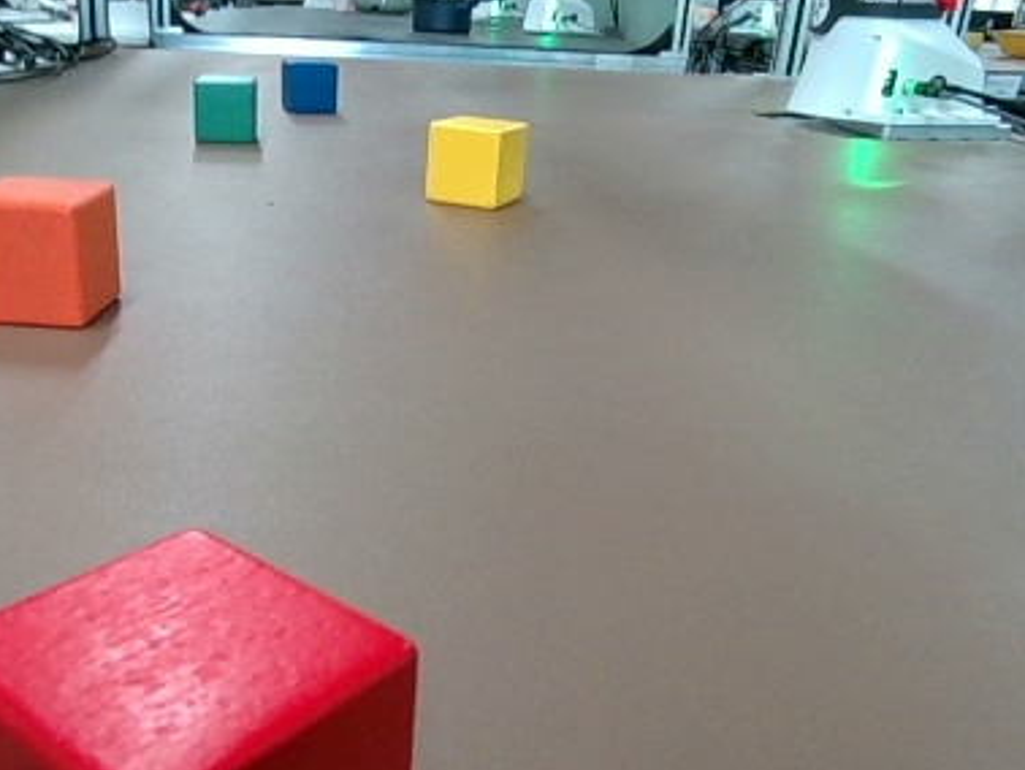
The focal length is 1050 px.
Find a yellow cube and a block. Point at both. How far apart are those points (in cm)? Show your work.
Yellow cube: pixel (478, 158), depth ≈ 65.3 cm
Block: pixel (177, 736), depth ≈ 12.4 cm
Difference across the image ≈ 23.6 cm
Depth difference = 65.3 − 12.4 = 52.9 cm
Total distance = √(difference across the image² + depth difference²) = √(23.6² + 52.9²) = 57.9 cm
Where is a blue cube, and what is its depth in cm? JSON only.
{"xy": [310, 79], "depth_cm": 107.5}
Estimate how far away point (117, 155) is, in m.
0.795
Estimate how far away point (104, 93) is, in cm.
118.0
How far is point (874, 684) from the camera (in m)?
0.221
